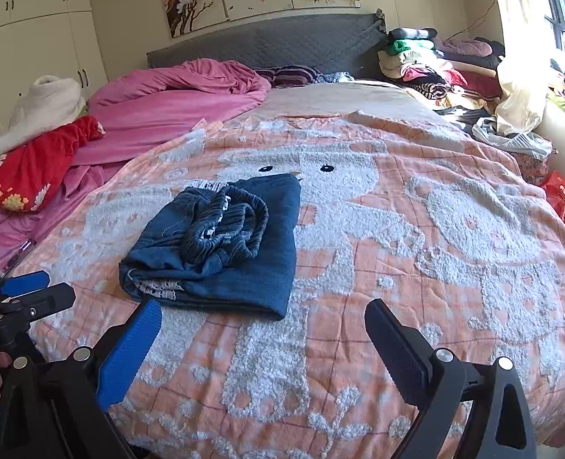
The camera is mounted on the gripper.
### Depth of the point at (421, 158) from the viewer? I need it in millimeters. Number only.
444

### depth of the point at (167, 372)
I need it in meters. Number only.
0.193

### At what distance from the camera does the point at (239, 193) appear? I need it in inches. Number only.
11.5

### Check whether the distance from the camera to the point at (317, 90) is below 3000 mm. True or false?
true

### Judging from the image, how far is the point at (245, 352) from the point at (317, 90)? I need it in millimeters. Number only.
1452

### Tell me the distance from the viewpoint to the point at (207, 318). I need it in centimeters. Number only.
23.4

